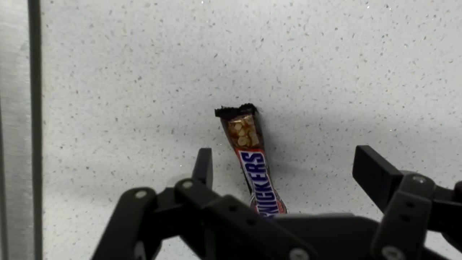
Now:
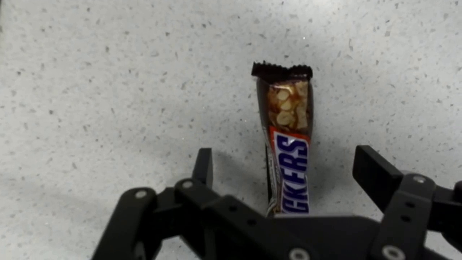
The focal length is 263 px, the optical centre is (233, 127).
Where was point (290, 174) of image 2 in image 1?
[255, 176]
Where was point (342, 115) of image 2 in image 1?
[286, 126]
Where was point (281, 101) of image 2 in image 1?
[238, 130]
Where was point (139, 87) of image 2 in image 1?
[143, 139]
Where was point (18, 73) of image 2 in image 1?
[62, 147]
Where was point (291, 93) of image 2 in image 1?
[243, 124]
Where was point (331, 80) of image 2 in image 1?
[271, 105]
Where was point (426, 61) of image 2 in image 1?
[333, 79]
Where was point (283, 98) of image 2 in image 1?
[239, 128]
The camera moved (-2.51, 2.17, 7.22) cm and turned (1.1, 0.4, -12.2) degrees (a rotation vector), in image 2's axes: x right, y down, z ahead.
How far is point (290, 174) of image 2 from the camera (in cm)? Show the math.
Match in image 1: (255, 176)
Lens distortion: small
Corrected for the turn = (255, 176) rotated by (-1.1, -0.4, 12.2) degrees = (242, 185)
Disparity in x = 242 − 290 = -48 px
Pixels from centre = 242 − 233 = 9 px
Depth = (focal length × move right − pixels from centre × move ahead) ÷ disparity = (263 × (-2.51) − 9 × 7.22) ÷ (-48) = (-660.13 − 64.98) ÷ (-48) = -725.11 ÷ (-48) = 15.1 cm
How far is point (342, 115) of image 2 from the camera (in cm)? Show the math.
Match in image 1: (286, 126)
Lens distortion: small
Corrected for the turn = (286, 126) rotated by (-1.1, -0.4, 12.2) degrees = (283, 142)
Disparity in x = 283 − 342 = -59 px
Pixels from centre = 283 − 233 = 50 px
Depth = (focal length × move right − pixels from centre × move ahead) ÷ disparity = (263 × (-2.51) − 50 × 7.22) ÷ (-59) = (-660.13 − 361) ÷ (-59) = -1021.13 ÷ (-59) = 17.3 cm
